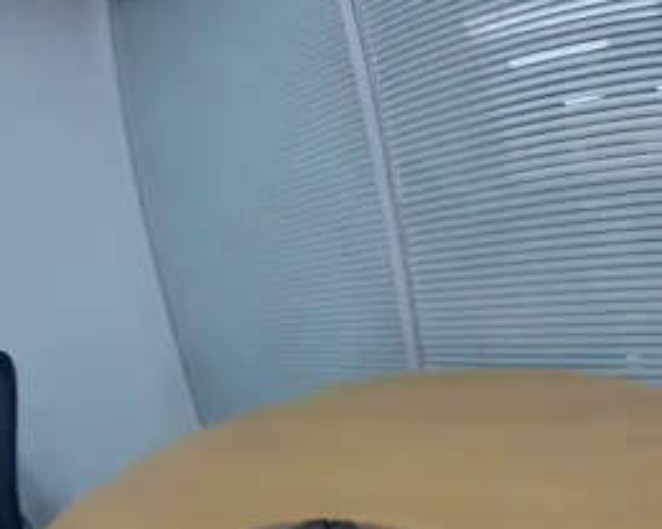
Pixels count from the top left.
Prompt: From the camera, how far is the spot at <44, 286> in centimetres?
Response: 124.8

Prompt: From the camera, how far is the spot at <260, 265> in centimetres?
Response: 118.5

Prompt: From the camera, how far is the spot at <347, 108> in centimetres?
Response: 93.8

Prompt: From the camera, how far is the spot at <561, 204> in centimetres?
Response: 69.4

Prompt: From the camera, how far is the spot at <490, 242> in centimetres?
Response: 78.8

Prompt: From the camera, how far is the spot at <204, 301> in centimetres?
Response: 138.1

